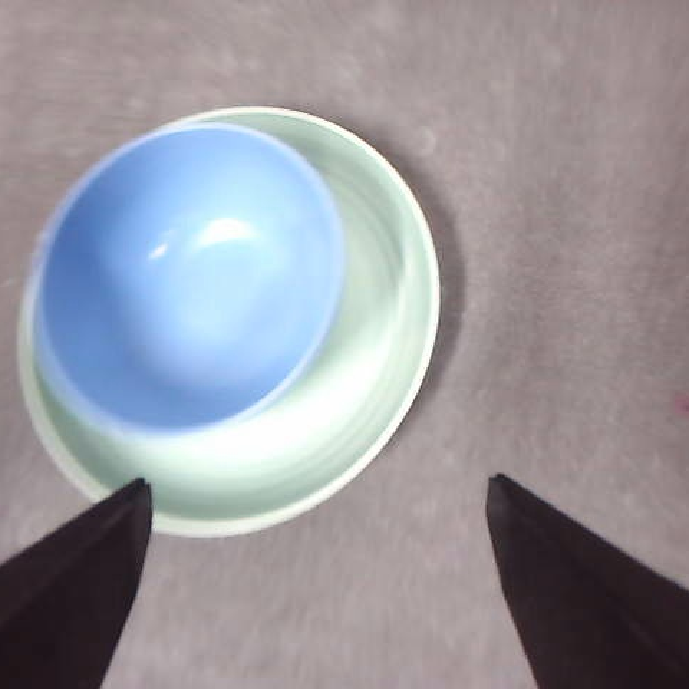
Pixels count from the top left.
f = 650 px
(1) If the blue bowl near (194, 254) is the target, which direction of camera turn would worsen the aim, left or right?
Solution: right
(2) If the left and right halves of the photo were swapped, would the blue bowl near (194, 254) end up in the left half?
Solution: no
